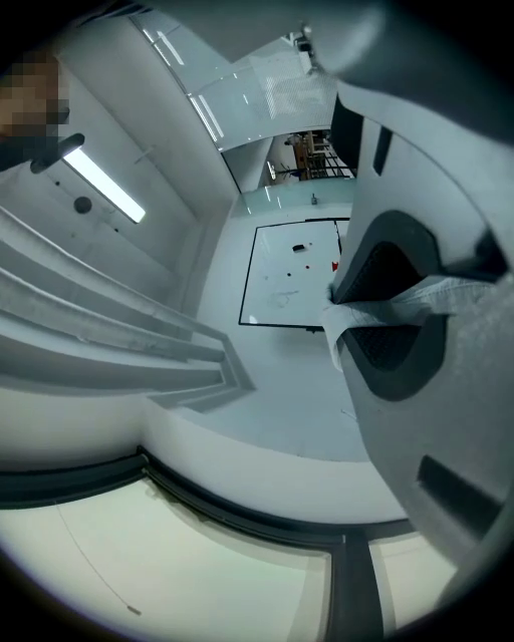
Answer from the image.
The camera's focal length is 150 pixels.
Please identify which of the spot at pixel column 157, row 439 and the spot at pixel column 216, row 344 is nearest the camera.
The spot at pixel column 157, row 439

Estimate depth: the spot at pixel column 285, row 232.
Approximately 1.5 m

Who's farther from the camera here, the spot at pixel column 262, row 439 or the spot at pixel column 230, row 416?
The spot at pixel column 230, row 416

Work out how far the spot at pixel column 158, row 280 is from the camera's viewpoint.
Approximately 2.1 m

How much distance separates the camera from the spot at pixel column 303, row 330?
Approximately 1.4 m

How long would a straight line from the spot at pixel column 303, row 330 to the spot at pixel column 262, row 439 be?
Approximately 1.1 m

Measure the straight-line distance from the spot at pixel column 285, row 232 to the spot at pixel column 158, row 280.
Approximately 2.0 m

